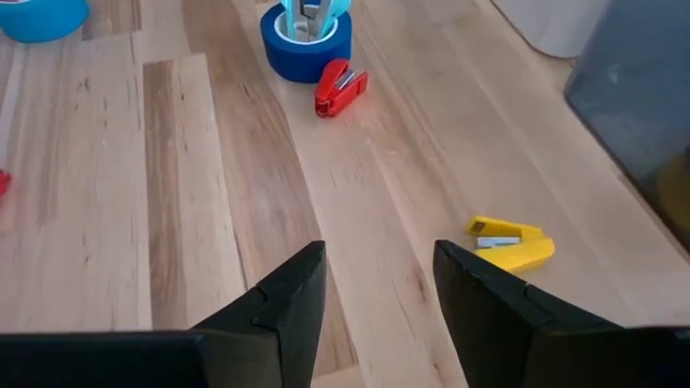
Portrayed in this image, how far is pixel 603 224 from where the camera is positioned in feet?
0.623

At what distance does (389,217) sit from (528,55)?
0.174 m

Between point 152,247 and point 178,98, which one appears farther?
point 178,98

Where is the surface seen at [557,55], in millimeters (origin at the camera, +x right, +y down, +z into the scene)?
(150, -102, 254)

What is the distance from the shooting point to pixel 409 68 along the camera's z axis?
249 millimetres

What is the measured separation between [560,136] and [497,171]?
5.4 centimetres

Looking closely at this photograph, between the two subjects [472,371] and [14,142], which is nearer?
[472,371]

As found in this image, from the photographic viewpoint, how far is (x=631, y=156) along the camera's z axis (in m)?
0.204

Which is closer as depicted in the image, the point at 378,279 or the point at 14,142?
the point at 378,279

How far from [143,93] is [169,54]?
0.039 metres

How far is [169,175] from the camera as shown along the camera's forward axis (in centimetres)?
20.1

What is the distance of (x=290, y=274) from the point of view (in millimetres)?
80

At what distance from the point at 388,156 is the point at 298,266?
13.6 centimetres

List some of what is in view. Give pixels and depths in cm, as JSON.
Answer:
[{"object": "small yellow stapler", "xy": [509, 244], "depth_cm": 16.8}]

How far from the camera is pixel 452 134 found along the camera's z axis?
22.0cm

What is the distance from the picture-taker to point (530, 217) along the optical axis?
192mm

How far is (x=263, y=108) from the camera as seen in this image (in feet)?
0.746

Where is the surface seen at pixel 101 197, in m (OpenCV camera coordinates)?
(-0.141, 0.002, 0.193)
